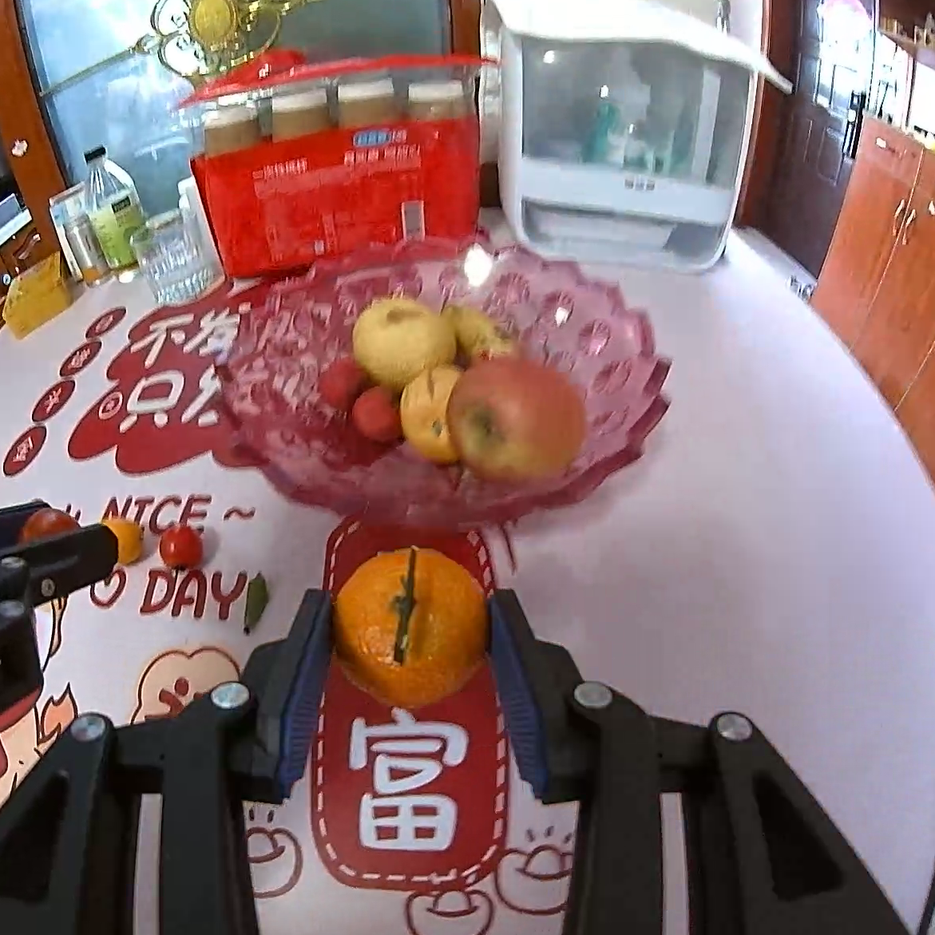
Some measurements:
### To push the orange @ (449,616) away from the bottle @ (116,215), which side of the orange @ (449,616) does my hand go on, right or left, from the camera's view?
left

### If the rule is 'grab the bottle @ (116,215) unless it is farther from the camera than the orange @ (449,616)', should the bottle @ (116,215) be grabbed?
no

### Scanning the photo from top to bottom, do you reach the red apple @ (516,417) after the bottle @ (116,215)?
yes

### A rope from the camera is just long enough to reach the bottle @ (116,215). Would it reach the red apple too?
yes

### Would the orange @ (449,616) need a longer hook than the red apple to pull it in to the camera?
no

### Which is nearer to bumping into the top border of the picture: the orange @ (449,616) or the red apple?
the red apple

